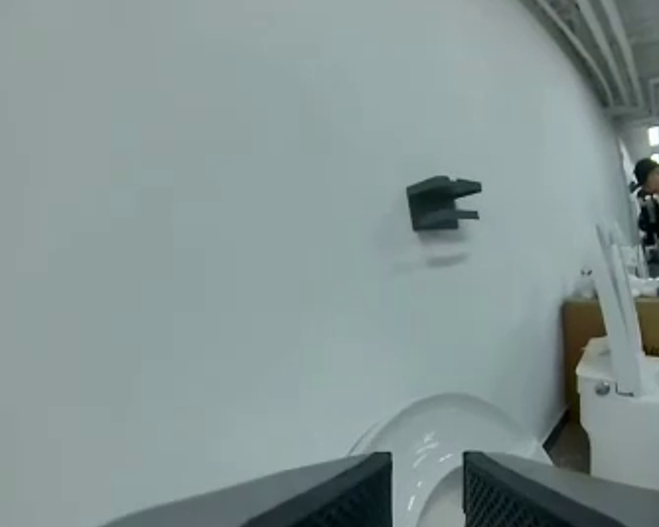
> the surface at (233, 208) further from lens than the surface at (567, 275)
no
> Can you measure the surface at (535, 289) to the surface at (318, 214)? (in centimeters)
approximately 85.8 centimetres
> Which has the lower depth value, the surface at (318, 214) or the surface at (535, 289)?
the surface at (318, 214)
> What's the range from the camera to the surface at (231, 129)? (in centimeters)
approximately 47.3 centimetres
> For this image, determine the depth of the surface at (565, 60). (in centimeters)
approximately 166.9 centimetres
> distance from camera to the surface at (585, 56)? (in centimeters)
approximately 164.0 centimetres
